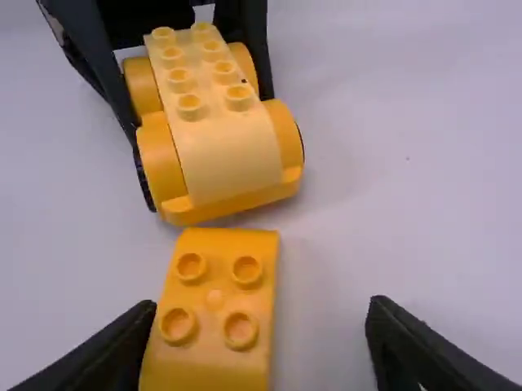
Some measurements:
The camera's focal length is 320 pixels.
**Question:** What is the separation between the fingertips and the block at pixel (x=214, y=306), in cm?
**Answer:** The block at pixel (x=214, y=306) is 1.6 cm away.

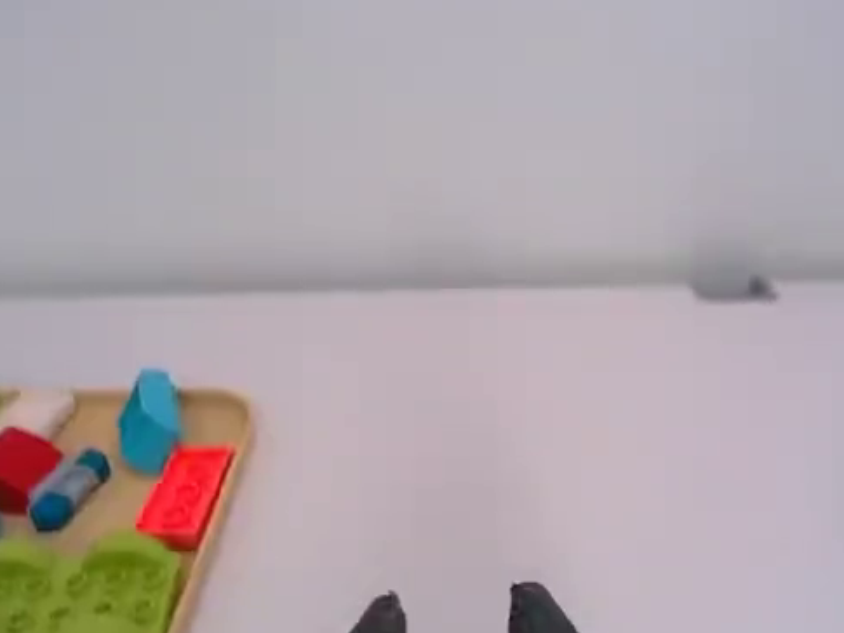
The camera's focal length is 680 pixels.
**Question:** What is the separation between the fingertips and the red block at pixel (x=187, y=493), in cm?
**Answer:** The red block at pixel (x=187, y=493) is 28.7 cm away.

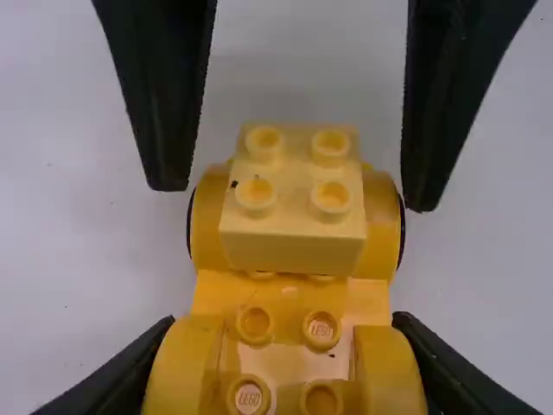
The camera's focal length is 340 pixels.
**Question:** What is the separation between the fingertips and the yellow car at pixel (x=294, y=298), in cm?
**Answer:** The yellow car at pixel (x=294, y=298) is 1.6 cm away.

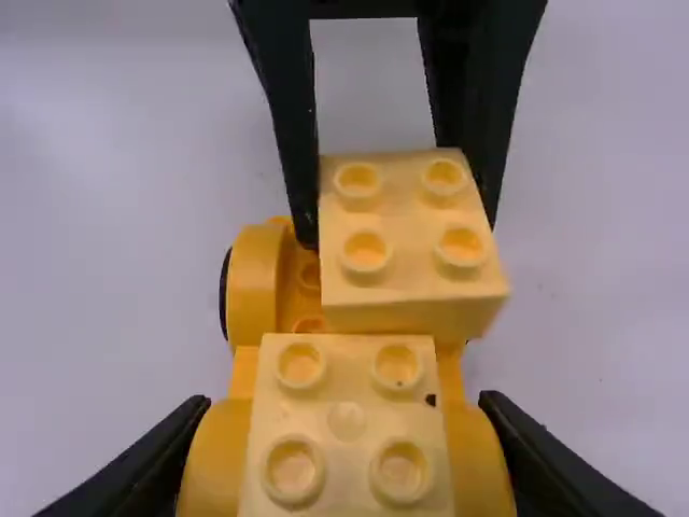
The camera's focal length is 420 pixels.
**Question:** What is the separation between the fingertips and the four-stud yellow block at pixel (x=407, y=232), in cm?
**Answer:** The four-stud yellow block at pixel (x=407, y=232) is 4.4 cm away.

